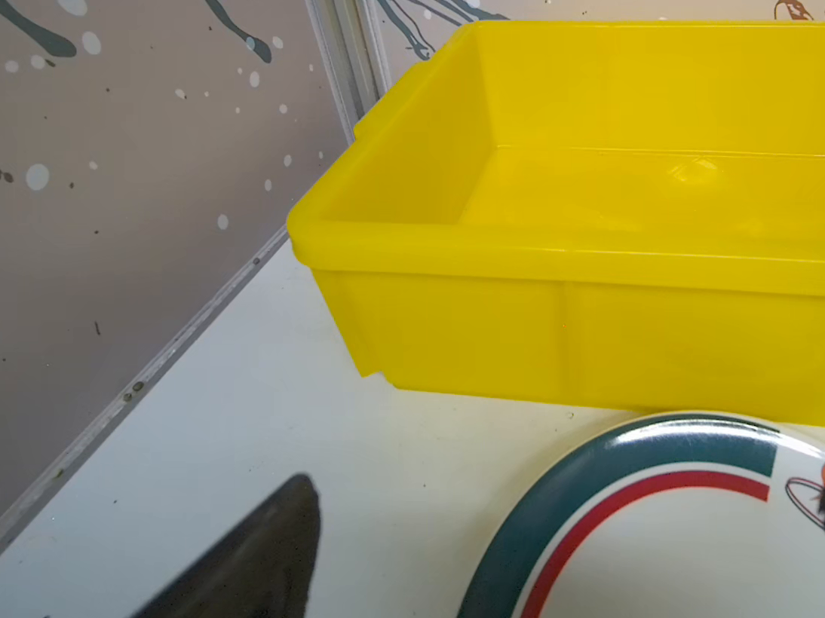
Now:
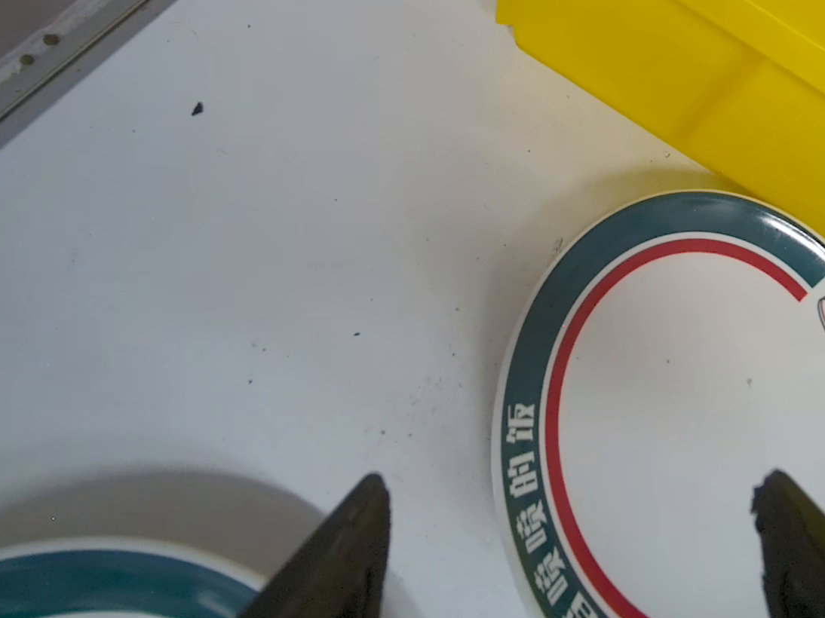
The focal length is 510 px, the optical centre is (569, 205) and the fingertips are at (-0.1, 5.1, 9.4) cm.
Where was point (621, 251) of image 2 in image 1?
[545, 541]
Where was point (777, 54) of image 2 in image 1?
[576, 275]
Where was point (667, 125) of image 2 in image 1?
[552, 387]
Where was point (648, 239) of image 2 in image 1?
[571, 513]
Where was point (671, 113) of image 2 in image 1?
[547, 374]
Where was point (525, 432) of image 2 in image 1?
out of view
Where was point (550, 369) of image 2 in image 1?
out of view
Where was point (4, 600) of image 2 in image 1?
out of view
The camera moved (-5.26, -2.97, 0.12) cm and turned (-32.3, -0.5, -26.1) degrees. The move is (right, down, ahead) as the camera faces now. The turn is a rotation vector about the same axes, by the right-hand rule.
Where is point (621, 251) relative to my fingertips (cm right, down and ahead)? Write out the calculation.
In image 1: (545, 541)
Lens distortion: small
Corrected for the turn = (545, 541) rotated by (32.3, 0.5, 26.1) degrees = (489, 188)
Parallax in x = 489 − 621 = -132 px
Pixels from centre = 489 − 569 = -80 px
Depth = (focal length × move right − pixels from centre × move ahead) ÷ parallax = (510 × (-5.26) − (-80) × 0.12) ÷ (-132) = (-2682.6 − (-9.6)) ÷ (-132) = -2673 ÷ (-132) = 20.2 cm
Right of the camera = (x − centre x) × depth ÷ focal length = (621 − 569) × 20.2 ÷ 510 = 2.1 cm
Down from the camera = (y − centre y) × depth ÷ focal length = (251 − 205) × 20.2 ÷ 510 = 1.8 cm
From the fingertips = (right, down, depth) − fingertips = (2.1, 1.8, 20.2) − (-0.1, 5.1, 9.4) = (2.2, -3.3, 10.8) cm
Would the fingertips close on that exact spot? no
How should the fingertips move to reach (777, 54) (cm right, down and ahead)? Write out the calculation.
In image 1: (576, 275)
Lens distortion: small
Corrected for the turn = (576, 275) rotated by (32.3, 0.5, 26.1) degrees = (617, -20)
Parallax in x = 617 − 777 = -160 px
Pixels from centre = 617 − 569 = 48 px
Depth = (focal length × move right − pixels from centre × move ahead) ÷ parallax = (510 × (-5.26) − 48 × 0.12) ÷ (-160) = (-2682.6 − 5.76) ÷ (-160) = -2688.36 ÷ (-160) = 16.8 cm
Right of the camera ≈ 6.9 cm
Down from the camera ≈ -4.7 cm
From the fingertips = (right, down, depth) − fingertips = (6.9, -4.7, 16.8) − (-0.1, 5.1, 9.4) = (7.0, -9.8, 7.4) cm
Would the fingertips close on that exact spot? no
